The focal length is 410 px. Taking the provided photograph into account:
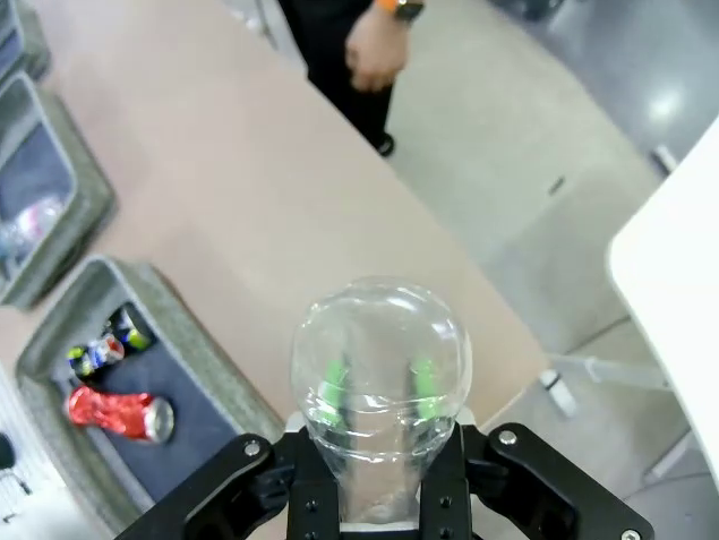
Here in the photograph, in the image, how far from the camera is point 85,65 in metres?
0.58

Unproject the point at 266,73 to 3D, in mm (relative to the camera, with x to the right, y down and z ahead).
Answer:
(-129, -275, 525)

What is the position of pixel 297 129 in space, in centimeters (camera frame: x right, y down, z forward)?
(-7.7, -17.4, 49.1)

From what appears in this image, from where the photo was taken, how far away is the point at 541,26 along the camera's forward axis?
1.60 meters

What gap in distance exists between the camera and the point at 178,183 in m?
0.48

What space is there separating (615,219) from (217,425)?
1.52 m

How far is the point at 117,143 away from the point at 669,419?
1.76 meters

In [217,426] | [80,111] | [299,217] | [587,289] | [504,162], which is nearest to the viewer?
[217,426]

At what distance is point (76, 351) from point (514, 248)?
50.89 inches

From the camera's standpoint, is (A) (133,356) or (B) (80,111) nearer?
(A) (133,356)

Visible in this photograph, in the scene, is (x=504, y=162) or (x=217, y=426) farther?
(x=504, y=162)

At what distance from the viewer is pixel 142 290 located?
36.7 cm

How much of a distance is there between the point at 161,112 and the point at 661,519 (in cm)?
188.6

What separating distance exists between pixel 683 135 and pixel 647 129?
0.21 meters

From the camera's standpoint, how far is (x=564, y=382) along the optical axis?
1.22m

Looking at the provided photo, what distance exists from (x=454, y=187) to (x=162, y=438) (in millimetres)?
1265

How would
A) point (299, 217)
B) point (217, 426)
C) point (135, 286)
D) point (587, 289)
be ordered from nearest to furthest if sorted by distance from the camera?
point (135, 286) < point (217, 426) < point (299, 217) < point (587, 289)

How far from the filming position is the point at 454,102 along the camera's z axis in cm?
152.0

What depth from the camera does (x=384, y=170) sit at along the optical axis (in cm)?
46.8

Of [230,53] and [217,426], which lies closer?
[217,426]

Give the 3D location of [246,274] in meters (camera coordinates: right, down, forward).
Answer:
(-0.123, 0.005, 0.441)

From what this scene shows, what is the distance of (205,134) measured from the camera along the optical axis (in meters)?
0.50

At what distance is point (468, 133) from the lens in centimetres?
147.8
